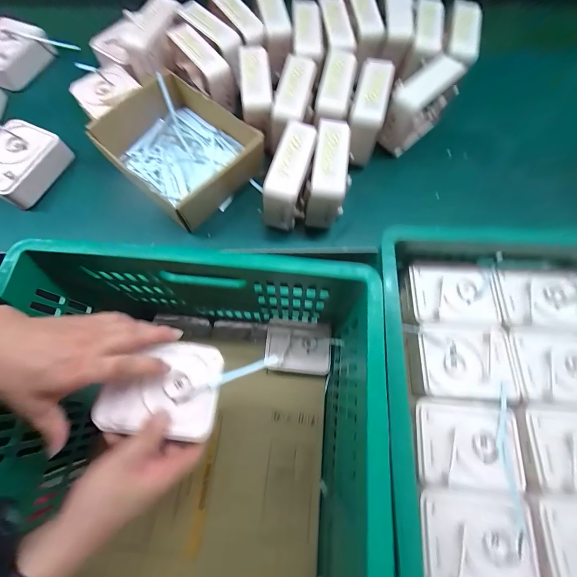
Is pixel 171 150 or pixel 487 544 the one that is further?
pixel 171 150

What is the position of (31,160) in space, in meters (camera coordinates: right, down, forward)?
(-0.409, -0.205, 0.439)

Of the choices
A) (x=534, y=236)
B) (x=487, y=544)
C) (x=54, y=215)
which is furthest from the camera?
(x=54, y=215)

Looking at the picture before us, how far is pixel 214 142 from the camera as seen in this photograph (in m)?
0.48

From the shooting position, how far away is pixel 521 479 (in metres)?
0.36

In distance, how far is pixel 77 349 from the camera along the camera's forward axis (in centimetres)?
27.0

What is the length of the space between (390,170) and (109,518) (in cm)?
61.1

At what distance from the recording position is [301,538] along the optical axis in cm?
49.6

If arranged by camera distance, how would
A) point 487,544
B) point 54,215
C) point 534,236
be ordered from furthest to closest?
point 54,215 > point 534,236 > point 487,544

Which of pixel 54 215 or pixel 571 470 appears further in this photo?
pixel 54 215

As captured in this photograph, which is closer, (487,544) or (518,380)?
(487,544)

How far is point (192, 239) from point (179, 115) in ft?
0.75

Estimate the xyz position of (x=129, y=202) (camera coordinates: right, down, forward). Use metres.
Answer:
(-0.268, -0.145, 0.470)

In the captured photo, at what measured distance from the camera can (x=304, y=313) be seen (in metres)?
0.56

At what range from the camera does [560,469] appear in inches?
14.26

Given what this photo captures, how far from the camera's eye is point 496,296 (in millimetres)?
423

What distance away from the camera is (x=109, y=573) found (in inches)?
22.50

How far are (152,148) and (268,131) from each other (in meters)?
0.21

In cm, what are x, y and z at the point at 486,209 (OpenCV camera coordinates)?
(40.0, -16.2, 58.4)

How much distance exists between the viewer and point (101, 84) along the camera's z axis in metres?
0.47

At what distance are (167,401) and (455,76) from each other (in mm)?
578

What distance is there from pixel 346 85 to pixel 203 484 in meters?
0.74

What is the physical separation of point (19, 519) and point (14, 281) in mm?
277
